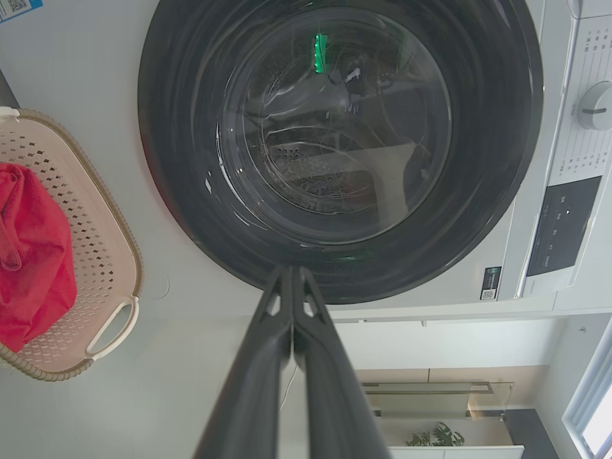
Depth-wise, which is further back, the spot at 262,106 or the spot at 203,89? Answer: The spot at 262,106
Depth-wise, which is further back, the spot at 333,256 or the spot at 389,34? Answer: The spot at 333,256
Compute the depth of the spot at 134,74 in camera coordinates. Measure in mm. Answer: 386 millimetres
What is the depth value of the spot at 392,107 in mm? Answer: 409 millimetres
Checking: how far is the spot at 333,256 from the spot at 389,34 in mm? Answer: 287 millimetres
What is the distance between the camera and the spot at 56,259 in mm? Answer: 353 millimetres
